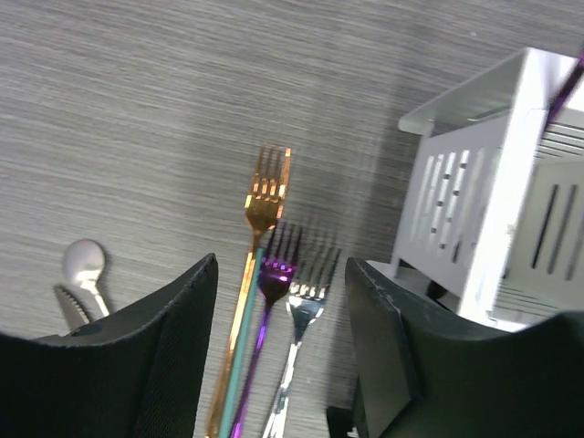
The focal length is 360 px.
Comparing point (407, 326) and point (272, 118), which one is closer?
point (407, 326)

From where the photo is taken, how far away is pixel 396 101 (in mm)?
241

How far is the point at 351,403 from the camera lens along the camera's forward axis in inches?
10.23

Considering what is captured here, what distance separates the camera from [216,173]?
0.795ft

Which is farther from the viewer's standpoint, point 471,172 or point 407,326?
point 471,172

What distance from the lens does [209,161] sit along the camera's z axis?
242mm

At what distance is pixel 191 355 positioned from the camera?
0.107m

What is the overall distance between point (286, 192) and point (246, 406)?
15.7 cm

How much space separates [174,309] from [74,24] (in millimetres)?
234

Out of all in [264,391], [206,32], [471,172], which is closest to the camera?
[471,172]

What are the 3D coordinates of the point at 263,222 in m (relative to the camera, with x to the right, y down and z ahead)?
(-0.020, 0.001, 0.245)

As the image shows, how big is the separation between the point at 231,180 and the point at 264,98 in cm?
5.9

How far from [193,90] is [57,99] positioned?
9.1cm

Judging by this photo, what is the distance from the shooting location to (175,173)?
242mm

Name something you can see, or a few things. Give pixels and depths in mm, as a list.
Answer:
- small silver spoon [83, 263]: 243 mm

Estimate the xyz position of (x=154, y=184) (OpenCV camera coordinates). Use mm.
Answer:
(-93, -25, 242)

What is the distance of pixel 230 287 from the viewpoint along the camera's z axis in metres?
0.249

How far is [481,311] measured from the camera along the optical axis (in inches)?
4.75
